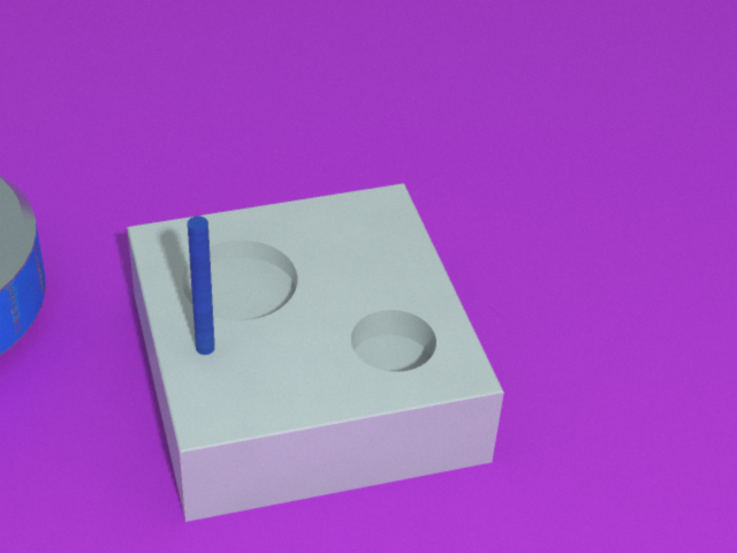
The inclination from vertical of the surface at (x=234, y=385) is 90 degrees.
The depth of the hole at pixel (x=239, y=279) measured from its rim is 0.008 meters.
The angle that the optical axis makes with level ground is 44 degrees.
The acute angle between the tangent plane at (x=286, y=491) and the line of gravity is 0 degrees.
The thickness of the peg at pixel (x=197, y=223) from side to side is 0.006 meters.
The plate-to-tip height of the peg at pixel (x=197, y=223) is 0.051 meters.
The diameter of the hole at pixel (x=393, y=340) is 0.026 meters.
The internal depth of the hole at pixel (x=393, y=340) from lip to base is 0.011 meters.
